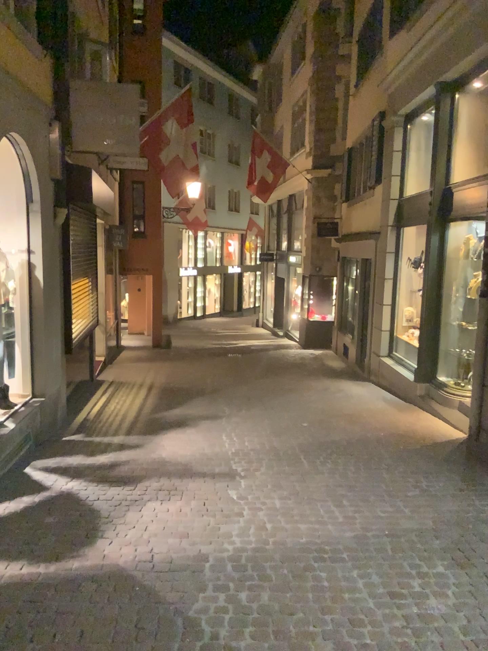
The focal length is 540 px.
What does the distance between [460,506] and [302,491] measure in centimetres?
120

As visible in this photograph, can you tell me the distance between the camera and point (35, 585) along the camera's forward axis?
2861 mm

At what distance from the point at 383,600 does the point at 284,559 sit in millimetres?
622

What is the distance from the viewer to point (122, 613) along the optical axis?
265 centimetres

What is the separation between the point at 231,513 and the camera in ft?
12.7

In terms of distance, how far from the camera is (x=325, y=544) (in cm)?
344

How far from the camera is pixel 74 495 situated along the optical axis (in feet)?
13.3

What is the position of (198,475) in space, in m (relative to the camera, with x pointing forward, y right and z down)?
(4.61, -0.38, 1.34)

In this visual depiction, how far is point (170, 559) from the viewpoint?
3176mm

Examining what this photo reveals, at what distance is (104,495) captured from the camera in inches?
161

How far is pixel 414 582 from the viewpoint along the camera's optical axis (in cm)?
302

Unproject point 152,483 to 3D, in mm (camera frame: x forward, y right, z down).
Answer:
(4379, -731, 1331)

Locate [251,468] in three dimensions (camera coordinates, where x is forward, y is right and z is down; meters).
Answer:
(4.86, 0.08, 1.34)

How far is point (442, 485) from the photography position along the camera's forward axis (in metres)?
4.54
